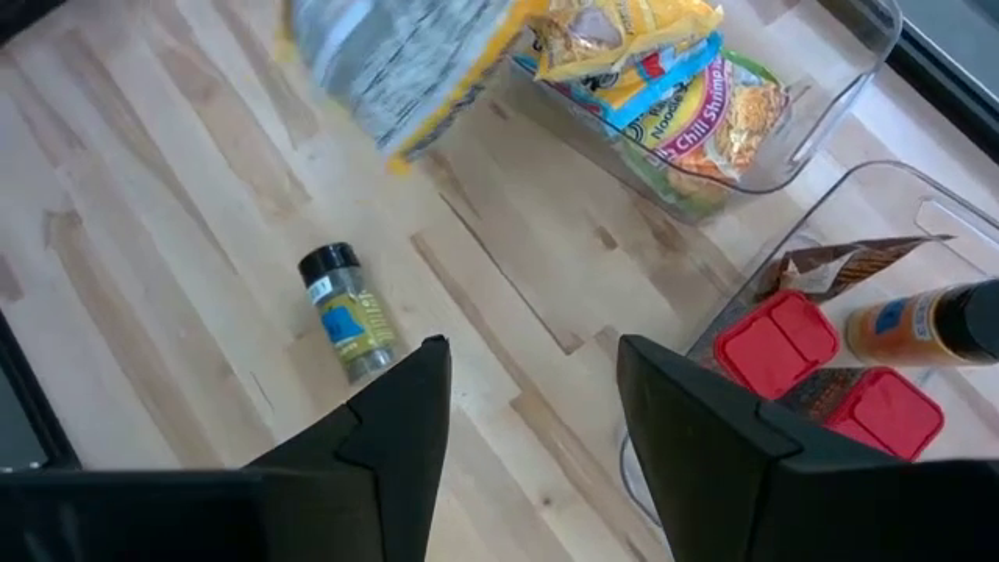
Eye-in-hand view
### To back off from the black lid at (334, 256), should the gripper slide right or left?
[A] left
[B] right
B

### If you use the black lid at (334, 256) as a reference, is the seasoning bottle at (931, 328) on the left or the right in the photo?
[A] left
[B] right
B

